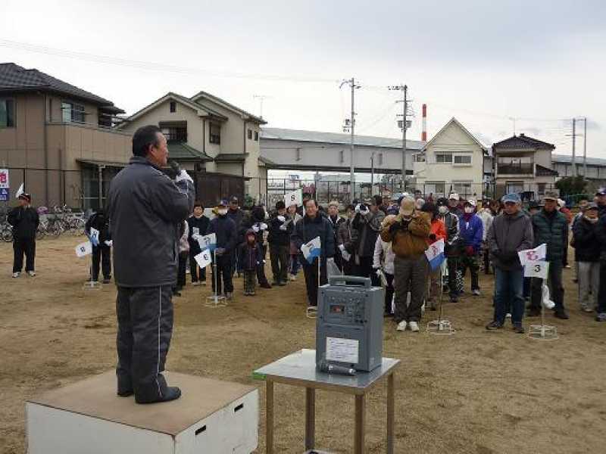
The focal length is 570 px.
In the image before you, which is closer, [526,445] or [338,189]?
[526,445]

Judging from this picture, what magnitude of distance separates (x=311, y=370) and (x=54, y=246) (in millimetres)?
17221

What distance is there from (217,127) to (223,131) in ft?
1.73

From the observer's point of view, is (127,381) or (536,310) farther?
(536,310)

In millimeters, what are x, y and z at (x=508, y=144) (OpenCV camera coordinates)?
(16627, -6706, 46250)

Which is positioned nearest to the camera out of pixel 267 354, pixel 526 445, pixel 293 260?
pixel 526 445

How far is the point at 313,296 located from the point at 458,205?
13.5 ft

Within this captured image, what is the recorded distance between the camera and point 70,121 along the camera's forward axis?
26297 mm

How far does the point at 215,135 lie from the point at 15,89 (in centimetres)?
1295

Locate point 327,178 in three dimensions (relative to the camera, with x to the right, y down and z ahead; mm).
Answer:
(2967, -5888, 68938)

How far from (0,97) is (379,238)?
76.7ft

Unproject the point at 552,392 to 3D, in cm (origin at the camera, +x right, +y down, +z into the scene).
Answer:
(240, 159, 550)

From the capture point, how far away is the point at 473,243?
33.8ft

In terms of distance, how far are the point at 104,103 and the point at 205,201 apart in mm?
10323

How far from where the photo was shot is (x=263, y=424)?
4.77 metres

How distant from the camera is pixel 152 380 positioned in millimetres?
3275

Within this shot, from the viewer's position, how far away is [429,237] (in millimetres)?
8359

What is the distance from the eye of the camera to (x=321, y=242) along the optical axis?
366 inches

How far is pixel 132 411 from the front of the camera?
10.6 feet

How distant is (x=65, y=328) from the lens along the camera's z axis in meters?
8.02

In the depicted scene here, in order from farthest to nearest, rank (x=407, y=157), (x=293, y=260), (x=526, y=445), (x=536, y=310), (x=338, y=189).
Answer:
(x=407, y=157), (x=338, y=189), (x=293, y=260), (x=536, y=310), (x=526, y=445)

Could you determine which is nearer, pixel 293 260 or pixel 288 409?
pixel 288 409

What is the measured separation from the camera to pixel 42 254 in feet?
53.8
